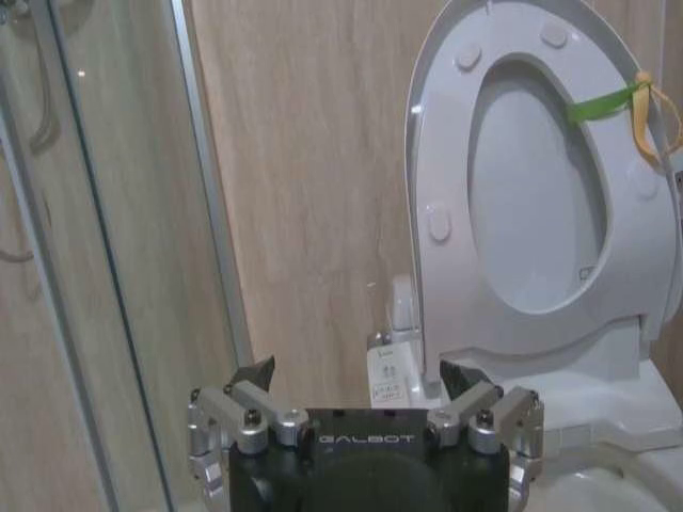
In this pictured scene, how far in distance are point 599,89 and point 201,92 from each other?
798 mm

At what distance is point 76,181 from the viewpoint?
82.6cm

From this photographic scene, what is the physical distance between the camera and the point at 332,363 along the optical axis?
3.092 feet

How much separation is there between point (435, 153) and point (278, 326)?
55.9cm

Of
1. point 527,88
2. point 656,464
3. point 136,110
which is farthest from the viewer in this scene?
point 136,110

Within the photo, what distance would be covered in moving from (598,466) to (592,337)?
14.4 centimetres

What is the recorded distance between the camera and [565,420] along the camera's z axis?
19.54 inches

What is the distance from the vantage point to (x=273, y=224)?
0.878 meters

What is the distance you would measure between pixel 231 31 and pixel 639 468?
100.0 centimetres

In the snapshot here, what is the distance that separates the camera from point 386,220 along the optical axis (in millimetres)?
874

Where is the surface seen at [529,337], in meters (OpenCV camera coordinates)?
(0.279, 0.085, 0.520)

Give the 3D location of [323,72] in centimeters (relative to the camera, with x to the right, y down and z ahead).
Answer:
(-5.4, -34.6, 82.9)

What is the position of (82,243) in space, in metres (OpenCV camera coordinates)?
(-0.628, -0.035, 0.812)

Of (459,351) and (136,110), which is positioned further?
(136,110)

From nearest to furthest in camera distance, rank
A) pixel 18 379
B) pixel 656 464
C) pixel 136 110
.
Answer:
pixel 656 464 → pixel 136 110 → pixel 18 379

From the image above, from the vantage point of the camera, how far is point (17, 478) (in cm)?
97.9

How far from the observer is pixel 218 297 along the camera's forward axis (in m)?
0.774

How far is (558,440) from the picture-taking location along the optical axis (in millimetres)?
497

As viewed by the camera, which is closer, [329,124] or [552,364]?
[552,364]

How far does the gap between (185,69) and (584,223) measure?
83.6 centimetres

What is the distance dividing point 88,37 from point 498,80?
86.3 cm

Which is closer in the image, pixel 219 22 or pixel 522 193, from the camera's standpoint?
pixel 522 193

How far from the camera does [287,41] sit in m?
0.823
